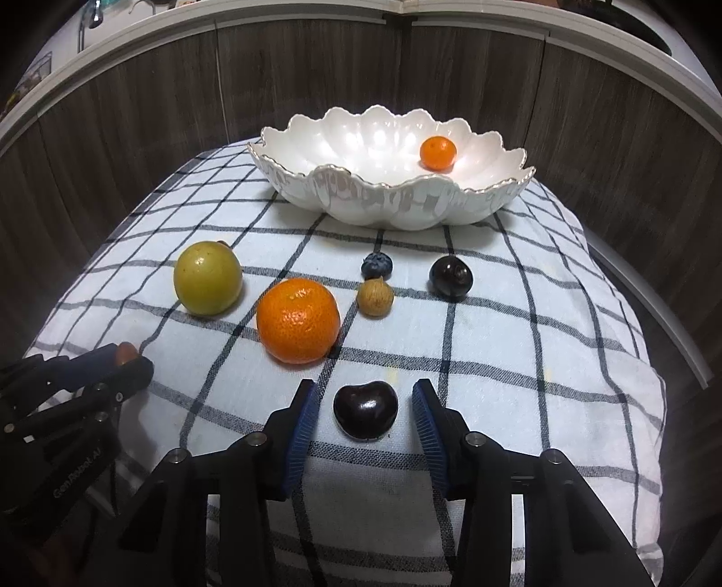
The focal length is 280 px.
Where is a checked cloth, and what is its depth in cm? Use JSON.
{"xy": [519, 361], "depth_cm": 14.8}
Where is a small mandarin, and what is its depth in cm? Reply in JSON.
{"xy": [438, 154], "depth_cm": 28.5}
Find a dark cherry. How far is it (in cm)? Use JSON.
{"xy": [366, 409], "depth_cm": 11.0}
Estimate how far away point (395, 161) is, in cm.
32.5
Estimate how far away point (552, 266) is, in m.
0.205
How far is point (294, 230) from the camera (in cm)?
22.9
